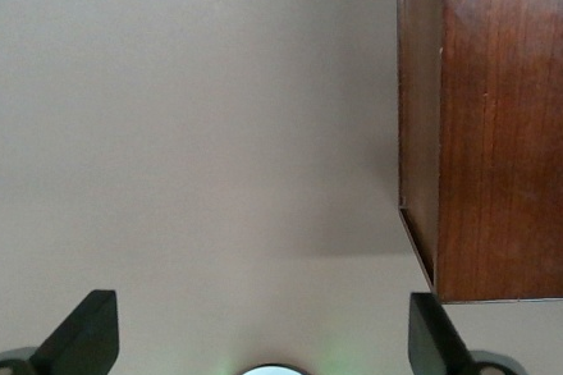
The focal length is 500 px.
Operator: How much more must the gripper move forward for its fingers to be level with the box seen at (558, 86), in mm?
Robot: about 243 mm
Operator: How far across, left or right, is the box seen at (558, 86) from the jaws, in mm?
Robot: right: 224 mm
